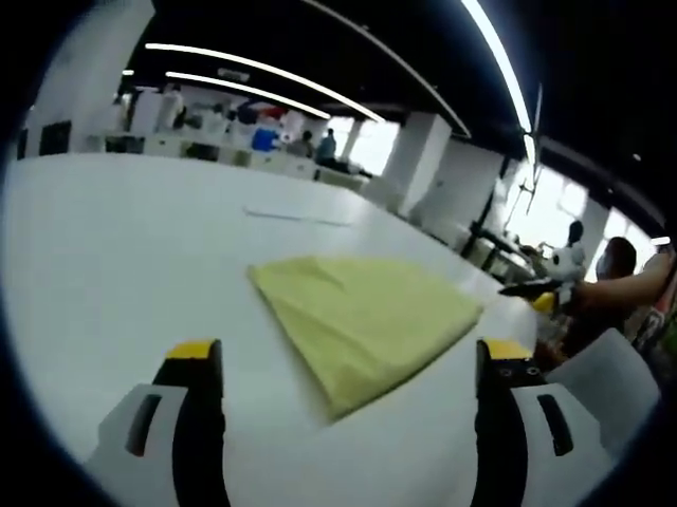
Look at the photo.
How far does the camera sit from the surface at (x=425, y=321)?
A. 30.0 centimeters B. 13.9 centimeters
A.
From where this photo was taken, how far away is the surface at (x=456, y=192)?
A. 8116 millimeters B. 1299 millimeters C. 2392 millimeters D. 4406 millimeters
D.
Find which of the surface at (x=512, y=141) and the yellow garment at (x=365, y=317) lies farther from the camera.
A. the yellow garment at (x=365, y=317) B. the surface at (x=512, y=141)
B.
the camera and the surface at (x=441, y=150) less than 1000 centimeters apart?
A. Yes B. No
A.
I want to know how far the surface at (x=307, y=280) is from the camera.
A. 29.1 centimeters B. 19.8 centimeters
A.
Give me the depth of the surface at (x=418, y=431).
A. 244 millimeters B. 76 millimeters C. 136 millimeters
C.
